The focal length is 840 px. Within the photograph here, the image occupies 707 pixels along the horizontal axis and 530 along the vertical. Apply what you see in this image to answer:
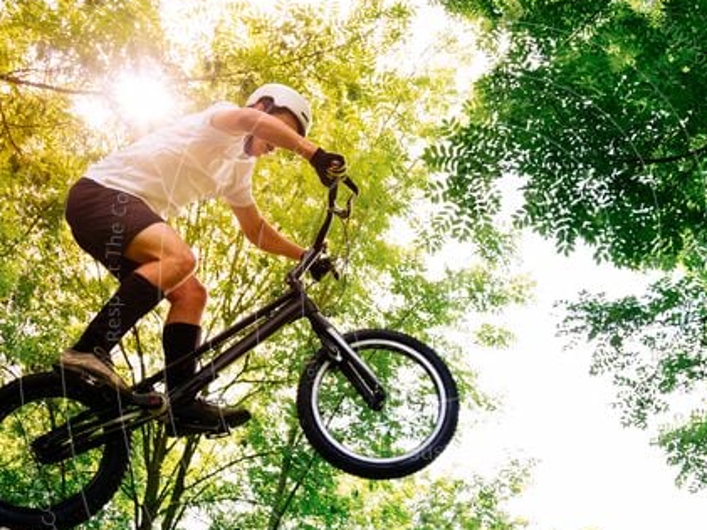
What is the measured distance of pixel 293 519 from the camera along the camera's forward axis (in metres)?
6.88

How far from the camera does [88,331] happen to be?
3.66 metres

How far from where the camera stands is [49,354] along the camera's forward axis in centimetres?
538

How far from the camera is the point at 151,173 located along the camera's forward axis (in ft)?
12.2

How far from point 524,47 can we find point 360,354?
2659 millimetres

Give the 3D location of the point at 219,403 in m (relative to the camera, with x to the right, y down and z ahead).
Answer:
(-0.59, 0.62, 3.81)

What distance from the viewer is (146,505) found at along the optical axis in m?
5.94

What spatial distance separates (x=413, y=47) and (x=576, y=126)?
1.67m

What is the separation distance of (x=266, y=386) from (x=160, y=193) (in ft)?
11.2

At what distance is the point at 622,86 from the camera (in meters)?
5.06

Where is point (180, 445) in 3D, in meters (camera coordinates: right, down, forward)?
(-1.43, 1.51, 7.14)

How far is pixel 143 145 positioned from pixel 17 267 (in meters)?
1.92

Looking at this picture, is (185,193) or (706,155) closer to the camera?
(185,193)

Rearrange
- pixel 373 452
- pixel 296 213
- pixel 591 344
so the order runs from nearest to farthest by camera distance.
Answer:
pixel 373 452 → pixel 591 344 → pixel 296 213

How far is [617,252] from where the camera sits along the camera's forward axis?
500 cm

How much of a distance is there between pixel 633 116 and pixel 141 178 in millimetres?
2949

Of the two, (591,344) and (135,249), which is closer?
(135,249)

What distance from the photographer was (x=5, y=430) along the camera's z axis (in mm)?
3909

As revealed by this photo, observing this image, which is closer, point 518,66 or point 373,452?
point 373,452

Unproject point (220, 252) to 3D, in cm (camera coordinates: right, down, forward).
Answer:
(-98, -8, 652)

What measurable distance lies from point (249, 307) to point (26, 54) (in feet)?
7.09

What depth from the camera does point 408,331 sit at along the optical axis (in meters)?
6.75

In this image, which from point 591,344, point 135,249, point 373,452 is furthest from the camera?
point 591,344
